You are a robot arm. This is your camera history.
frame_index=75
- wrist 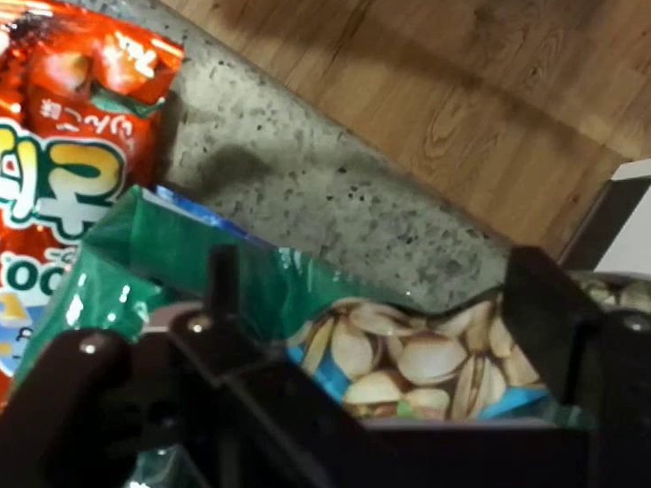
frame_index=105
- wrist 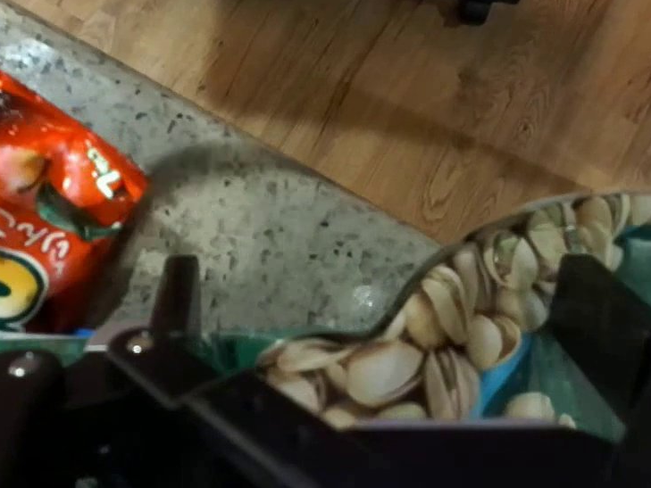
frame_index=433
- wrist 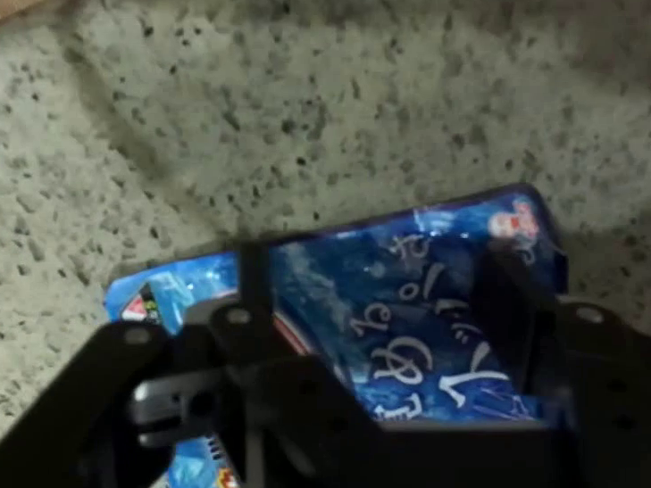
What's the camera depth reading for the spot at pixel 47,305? About 16.8 cm
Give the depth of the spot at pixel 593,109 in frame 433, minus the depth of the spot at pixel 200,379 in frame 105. 7.0 cm
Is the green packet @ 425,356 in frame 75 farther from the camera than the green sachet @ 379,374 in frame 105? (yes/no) Yes
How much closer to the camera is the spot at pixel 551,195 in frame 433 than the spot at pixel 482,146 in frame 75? 92.5 cm
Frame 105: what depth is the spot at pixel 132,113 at About 19.9 cm
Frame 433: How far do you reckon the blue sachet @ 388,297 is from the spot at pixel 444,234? About 2.1 cm
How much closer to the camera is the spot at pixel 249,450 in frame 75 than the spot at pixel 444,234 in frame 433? 7.2 cm
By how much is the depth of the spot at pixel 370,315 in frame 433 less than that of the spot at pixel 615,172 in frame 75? 95.9 cm
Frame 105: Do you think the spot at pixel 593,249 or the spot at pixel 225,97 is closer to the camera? The spot at pixel 593,249
